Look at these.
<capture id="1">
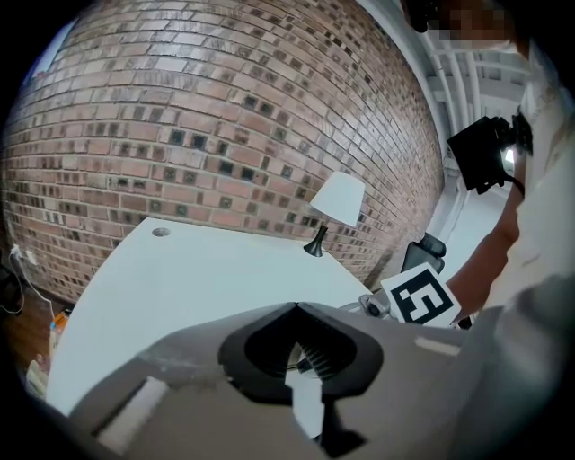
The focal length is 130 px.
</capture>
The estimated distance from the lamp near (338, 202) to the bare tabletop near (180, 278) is fifty-two centimetres.
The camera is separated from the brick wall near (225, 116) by thirty-three centimetres.
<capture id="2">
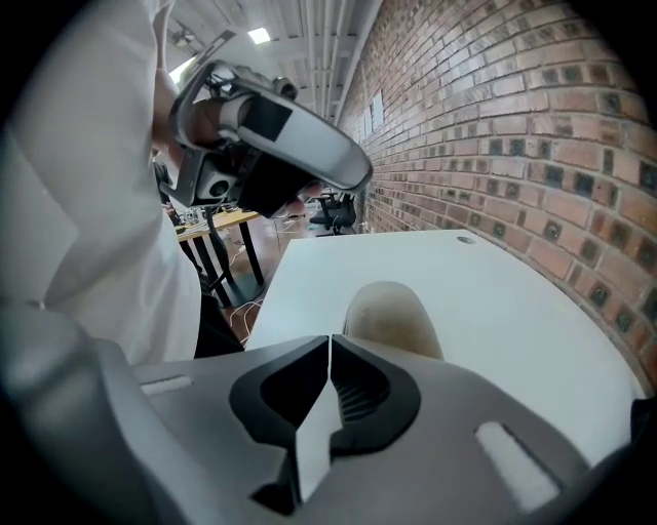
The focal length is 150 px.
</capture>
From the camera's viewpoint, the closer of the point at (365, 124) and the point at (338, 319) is the point at (338, 319).
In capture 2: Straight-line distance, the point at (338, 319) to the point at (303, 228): three hundred eight centimetres.
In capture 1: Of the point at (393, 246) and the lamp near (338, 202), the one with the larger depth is the point at (393, 246).
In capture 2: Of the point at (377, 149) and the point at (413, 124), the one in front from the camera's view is the point at (413, 124).
